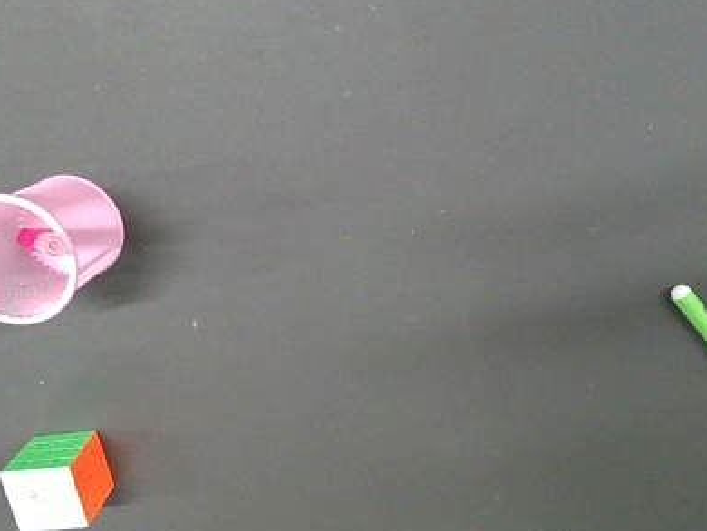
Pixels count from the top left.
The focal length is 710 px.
What distance is the point at <539, 357> from the camera at, in cm? Round it. Use a full sentence. In camera coordinates, the point at <539, 357> has a depth of 57cm.
Looking at this photo, what's the depth of the point at <421, 423>, in cm? Round it. Use a full sentence. The distance between the lens and the point at <421, 423> is 59cm.
How far back from the lens is the point at <517, 455>, in cm? Round it. Use a full sentence. Looking through the camera, the point at <517, 455> is about 59cm away.
